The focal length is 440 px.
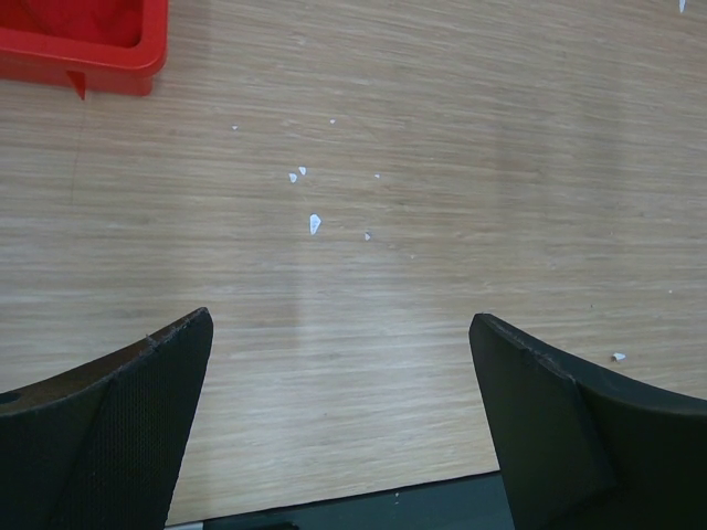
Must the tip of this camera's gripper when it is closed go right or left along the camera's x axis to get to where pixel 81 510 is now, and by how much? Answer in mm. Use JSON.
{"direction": "left", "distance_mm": 45}

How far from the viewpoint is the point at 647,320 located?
18.23 inches

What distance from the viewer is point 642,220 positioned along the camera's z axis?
0.47 m

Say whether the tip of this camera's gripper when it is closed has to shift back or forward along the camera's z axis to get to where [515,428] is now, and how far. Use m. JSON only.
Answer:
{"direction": "back", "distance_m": 0.038}

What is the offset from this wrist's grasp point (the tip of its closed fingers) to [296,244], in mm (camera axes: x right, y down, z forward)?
(-43, -37, 202)

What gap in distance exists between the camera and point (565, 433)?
86 millimetres

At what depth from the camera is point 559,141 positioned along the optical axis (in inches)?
17.39

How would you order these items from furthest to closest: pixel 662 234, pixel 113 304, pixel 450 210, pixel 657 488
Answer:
1. pixel 662 234
2. pixel 450 210
3. pixel 113 304
4. pixel 657 488

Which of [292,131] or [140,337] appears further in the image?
[292,131]

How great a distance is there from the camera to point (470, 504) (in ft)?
1.25

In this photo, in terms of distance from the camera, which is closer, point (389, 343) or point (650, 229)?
point (389, 343)

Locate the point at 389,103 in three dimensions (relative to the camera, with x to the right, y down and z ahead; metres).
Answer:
(0.031, -0.146, 0.385)

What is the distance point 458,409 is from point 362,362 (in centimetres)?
10.2

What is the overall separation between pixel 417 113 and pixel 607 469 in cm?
36.4

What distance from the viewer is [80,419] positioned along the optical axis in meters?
0.07

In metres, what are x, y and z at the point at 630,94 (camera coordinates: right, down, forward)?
(0.307, -0.193, 0.477)

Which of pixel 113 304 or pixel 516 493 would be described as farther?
pixel 113 304

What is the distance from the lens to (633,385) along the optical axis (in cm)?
8.4

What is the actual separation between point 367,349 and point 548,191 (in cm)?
24.4

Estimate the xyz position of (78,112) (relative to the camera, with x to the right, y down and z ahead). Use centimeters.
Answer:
(-19.8, -11.2, 30.9)

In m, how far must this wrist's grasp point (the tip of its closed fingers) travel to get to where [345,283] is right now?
0.21

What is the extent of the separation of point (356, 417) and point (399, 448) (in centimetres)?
4.8

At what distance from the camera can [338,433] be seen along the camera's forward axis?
352 mm

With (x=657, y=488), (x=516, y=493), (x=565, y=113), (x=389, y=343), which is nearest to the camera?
(x=657, y=488)

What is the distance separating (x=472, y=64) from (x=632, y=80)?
0.21 m

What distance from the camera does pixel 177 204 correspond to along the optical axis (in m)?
0.33

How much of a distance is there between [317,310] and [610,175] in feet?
1.14
